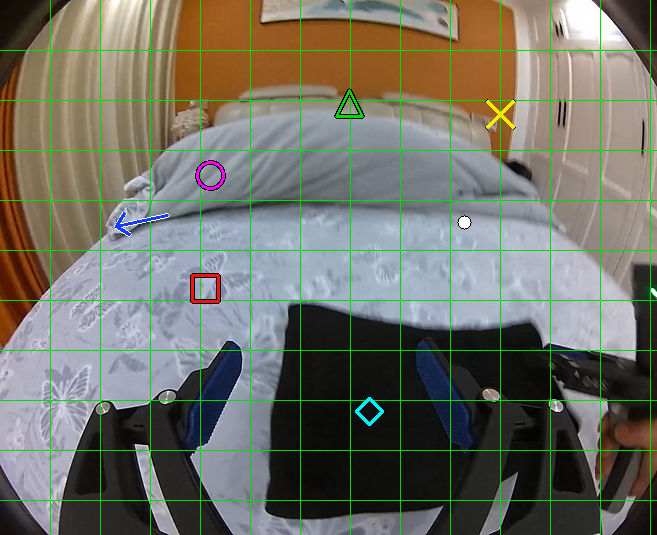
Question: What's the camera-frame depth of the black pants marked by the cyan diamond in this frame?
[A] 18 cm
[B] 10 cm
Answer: A

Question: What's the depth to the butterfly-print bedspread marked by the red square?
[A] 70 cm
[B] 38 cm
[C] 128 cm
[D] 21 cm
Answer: B

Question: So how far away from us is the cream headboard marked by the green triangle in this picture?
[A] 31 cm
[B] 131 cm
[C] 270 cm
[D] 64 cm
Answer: B

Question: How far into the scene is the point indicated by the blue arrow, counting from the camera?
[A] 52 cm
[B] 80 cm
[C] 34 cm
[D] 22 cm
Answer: A

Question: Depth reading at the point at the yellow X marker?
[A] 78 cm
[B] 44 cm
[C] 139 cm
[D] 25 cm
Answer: C

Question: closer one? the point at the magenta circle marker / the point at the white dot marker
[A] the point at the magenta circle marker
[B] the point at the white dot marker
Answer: A

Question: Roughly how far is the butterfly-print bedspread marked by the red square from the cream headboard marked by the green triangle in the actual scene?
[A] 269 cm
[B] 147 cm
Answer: B

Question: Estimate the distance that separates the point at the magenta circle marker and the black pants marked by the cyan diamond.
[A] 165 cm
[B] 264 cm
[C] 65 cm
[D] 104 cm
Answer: C

